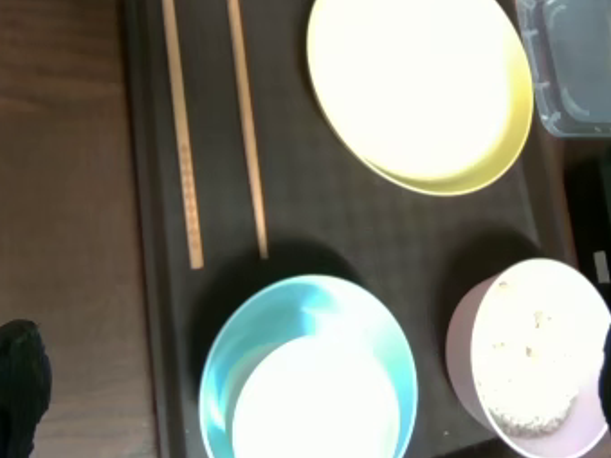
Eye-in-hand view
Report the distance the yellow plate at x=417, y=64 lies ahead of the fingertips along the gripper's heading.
The yellow plate at x=417, y=64 lies ahead of the gripper tips, along the gripper axis, by 35.0 centimetres.
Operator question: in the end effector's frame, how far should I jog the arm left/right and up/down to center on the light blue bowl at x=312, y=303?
In the gripper frame, pointing the fingers straight at the light blue bowl at x=312, y=303 calls for a shift of 0.3 centimetres left and 14.2 centimetres down.
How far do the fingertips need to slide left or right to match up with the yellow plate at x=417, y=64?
To line the gripper up with the yellow plate at x=417, y=64, it needs to move 7.4 centimetres right.
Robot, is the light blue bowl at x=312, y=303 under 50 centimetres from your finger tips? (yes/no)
yes
